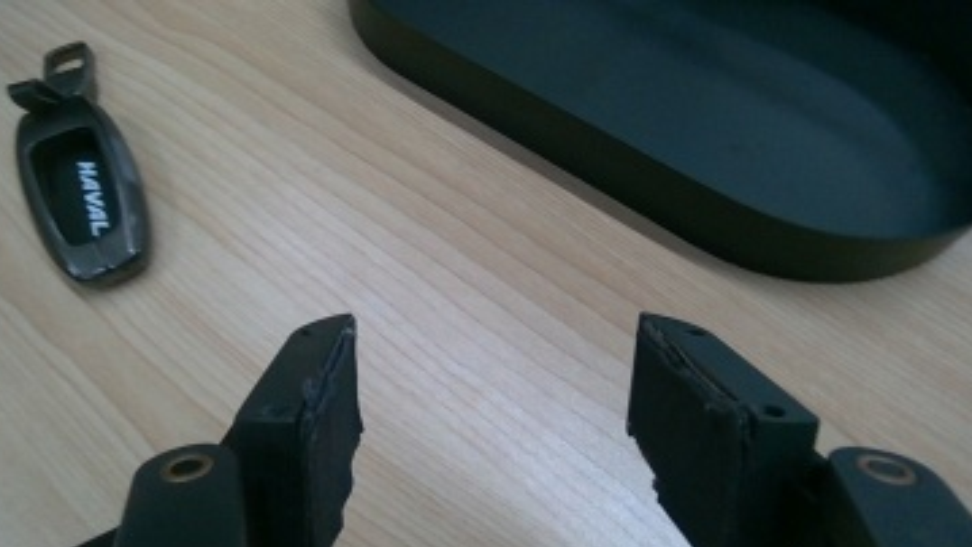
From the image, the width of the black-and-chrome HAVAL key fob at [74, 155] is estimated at 4.0 centimeters.
